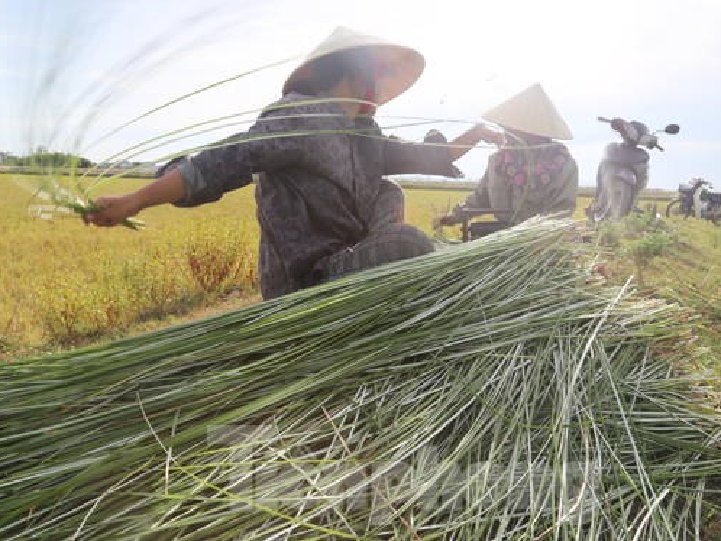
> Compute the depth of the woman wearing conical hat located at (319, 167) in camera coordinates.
The woman wearing conical hat located at (319, 167) sits about 6.6 ft away.
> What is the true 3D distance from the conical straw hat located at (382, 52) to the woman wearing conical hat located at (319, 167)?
Straight line: 1.6 ft.
